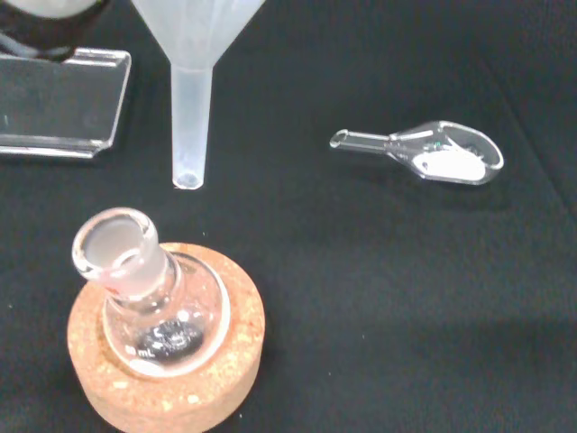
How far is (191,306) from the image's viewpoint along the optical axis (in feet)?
0.662

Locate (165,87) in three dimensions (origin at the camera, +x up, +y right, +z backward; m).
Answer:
(0.086, -0.083, -0.367)

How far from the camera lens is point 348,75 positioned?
0.400 meters

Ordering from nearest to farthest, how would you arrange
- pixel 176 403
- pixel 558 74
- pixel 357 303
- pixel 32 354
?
pixel 176 403 → pixel 32 354 → pixel 357 303 → pixel 558 74

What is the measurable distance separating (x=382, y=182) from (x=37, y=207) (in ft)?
0.621

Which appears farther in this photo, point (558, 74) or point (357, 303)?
point (558, 74)

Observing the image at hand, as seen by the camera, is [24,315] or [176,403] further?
[24,315]

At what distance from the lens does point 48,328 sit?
24.2 centimetres

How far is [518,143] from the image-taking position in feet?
1.206

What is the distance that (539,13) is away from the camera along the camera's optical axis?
503 mm

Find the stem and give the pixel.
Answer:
(191, 122)

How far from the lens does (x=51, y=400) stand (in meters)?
0.222

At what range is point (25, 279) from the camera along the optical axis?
25.6 cm

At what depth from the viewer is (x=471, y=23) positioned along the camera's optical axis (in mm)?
477

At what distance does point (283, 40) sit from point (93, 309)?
0.278 meters

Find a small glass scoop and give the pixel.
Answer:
[433, 155]

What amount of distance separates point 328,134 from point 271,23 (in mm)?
141

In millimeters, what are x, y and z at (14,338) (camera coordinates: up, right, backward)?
(-52, -118, -237)

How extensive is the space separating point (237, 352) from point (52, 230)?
0.126 metres
